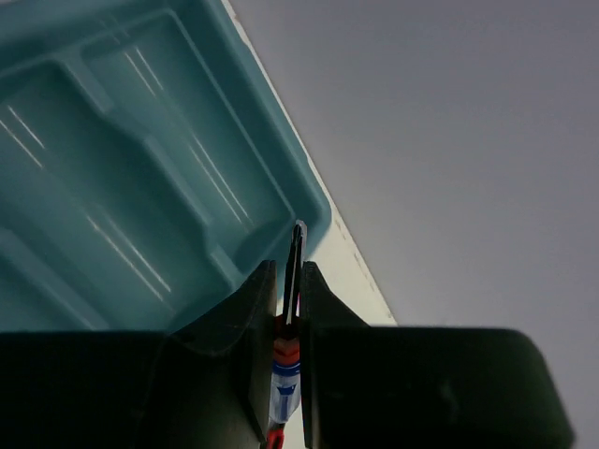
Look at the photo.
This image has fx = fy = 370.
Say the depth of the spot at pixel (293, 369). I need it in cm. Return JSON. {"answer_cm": 12.7}
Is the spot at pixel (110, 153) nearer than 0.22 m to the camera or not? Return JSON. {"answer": false}
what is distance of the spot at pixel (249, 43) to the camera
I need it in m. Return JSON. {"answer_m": 0.472}
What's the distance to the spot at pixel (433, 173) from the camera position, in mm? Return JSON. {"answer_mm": 472}
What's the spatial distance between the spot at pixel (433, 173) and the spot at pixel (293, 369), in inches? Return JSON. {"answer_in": 16.0}
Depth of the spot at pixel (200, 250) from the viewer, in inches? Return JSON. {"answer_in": 13.7}
